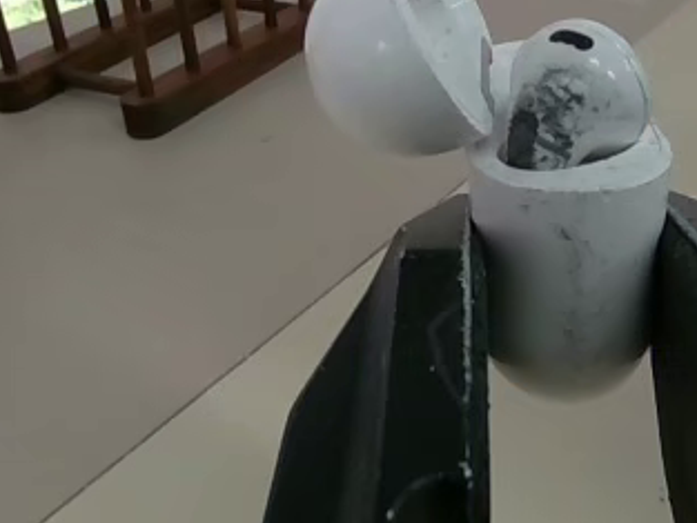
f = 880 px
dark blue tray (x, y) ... No dark blue tray visible
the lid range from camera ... 0.078 metres
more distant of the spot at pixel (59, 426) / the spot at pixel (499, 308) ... The spot at pixel (59, 426)
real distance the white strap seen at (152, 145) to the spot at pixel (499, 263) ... Not found
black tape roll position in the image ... Not in view
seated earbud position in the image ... (562, 94)
